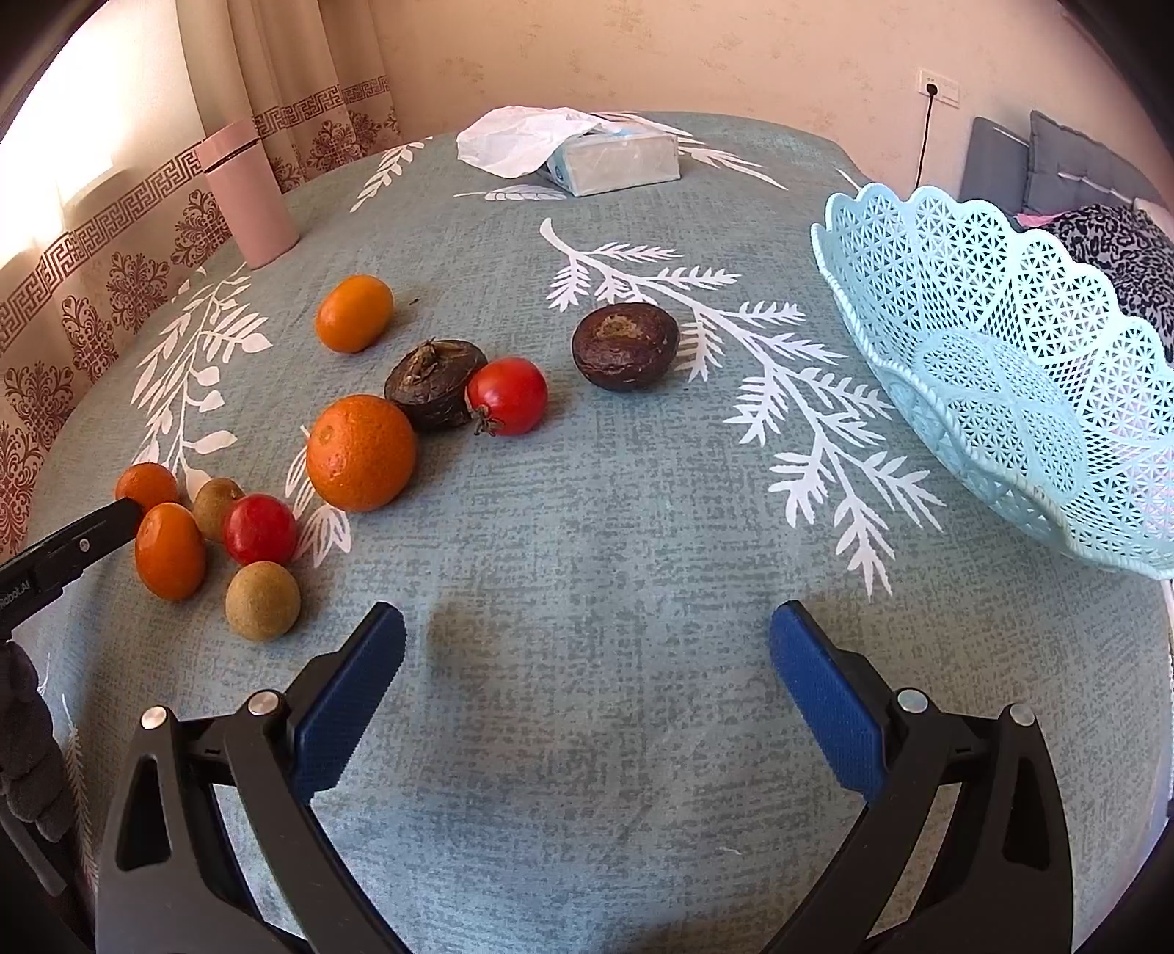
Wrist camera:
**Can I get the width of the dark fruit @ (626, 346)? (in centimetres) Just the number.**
3.8

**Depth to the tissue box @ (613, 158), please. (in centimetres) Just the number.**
26.6

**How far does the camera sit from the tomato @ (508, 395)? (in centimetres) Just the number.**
14.5

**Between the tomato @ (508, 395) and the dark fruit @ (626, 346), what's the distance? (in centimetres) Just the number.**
4.4

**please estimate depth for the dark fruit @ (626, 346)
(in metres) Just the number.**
0.150

